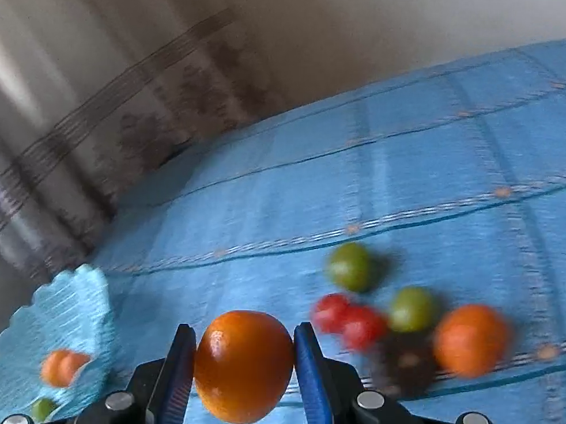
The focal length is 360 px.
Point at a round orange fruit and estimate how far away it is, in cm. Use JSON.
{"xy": [244, 367], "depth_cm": 10.9}
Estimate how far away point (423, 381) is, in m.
0.157
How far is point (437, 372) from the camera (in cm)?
15.9
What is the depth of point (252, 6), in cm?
91.3
